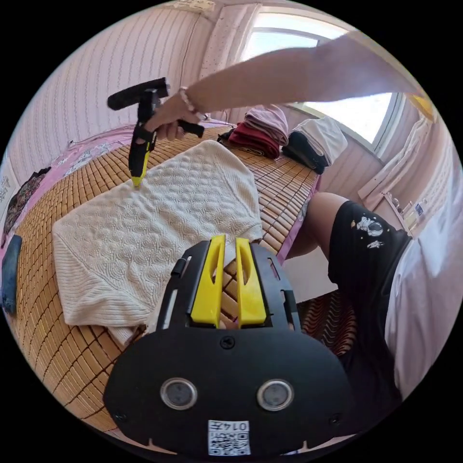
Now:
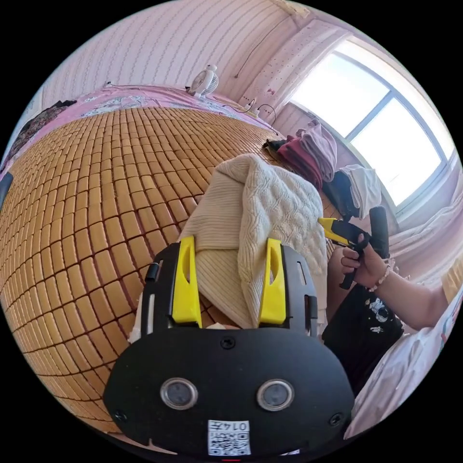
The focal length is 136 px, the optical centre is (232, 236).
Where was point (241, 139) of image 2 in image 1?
[196, 143]
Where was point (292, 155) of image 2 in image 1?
[243, 137]
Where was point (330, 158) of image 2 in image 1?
[278, 125]
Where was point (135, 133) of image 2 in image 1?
[112, 172]
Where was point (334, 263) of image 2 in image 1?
[312, 207]
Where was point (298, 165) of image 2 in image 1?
[251, 143]
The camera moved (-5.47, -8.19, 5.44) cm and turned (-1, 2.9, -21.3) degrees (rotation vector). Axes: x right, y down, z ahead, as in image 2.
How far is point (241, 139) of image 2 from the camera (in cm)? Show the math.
In image 1: (196, 143)
Lens distortion: too large to triangulate
Depth by eye: about 42.3 cm
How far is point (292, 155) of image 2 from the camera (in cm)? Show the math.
In image 1: (243, 137)
Lens distortion: too large to triangulate
Depth by eye: about 41.5 cm
